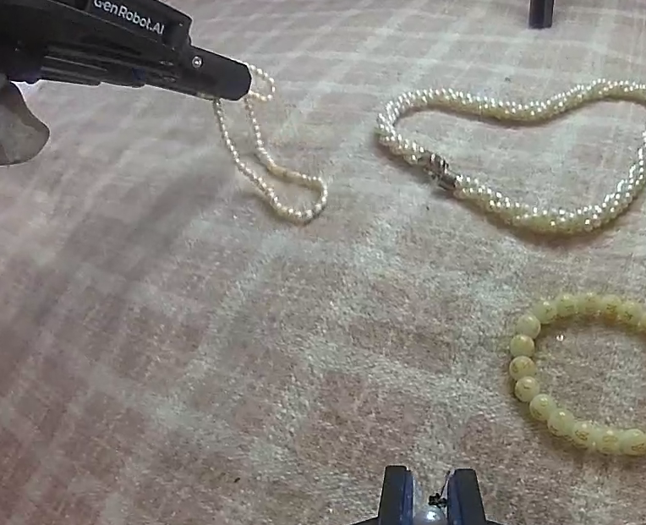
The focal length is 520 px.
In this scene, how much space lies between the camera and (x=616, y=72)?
9.78 inches

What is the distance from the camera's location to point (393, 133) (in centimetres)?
24.0

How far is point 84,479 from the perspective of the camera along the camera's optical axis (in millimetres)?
169

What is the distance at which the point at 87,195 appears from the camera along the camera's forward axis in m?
0.296

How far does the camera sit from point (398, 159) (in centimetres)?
23.2

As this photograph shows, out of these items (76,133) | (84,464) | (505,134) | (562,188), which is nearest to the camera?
(84,464)

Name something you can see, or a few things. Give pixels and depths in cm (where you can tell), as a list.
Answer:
- thin pearl strand [269, 163]
- thick twisted pearl necklace [527, 163]
- single pearl earring [427, 524]: 11.3 cm
- yellow bead bracelet [611, 383]

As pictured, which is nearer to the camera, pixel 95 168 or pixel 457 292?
pixel 457 292

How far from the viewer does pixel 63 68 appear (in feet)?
0.511

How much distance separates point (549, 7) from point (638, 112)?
0.454ft

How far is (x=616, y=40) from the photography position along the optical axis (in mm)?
275

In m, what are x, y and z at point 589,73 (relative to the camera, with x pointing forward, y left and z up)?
(0.252, -0.142, 0.112)

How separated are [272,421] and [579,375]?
9.8 centimetres

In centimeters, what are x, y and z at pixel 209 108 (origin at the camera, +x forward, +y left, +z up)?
(32.1, 7.5, 10.0)

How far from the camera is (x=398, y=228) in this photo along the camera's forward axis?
0.201 meters

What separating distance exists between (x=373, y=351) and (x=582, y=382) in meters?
0.068

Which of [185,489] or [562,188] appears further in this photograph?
[562,188]

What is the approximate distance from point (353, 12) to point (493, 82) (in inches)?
6.70
